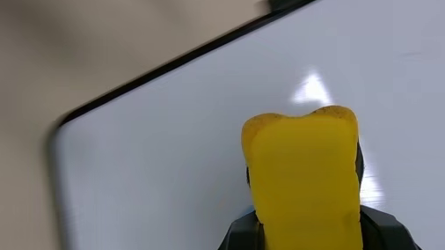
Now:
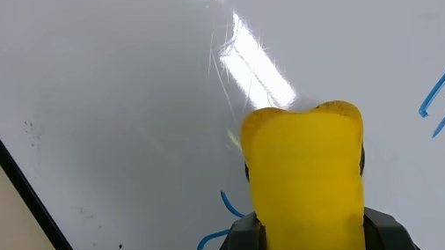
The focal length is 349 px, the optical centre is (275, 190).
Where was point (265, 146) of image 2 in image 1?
moved
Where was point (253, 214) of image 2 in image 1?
on the gripper
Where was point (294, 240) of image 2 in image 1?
moved
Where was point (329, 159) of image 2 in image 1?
moved
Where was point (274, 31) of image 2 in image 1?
out of view
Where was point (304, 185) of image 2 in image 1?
moved
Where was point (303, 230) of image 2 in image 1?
moved
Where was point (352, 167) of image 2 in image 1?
moved
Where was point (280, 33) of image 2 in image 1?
out of view
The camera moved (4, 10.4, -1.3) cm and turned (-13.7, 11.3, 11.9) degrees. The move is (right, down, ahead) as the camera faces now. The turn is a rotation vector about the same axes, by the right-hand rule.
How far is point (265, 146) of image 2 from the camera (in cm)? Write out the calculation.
Same point in image 1: it moved, so can't triangulate
Depth by eye ≈ 8.9 cm
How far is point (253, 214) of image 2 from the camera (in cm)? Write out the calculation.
Same point in image 1: it moves with the camera, so can't triangulate
Depth by eye ≈ 9.2 cm
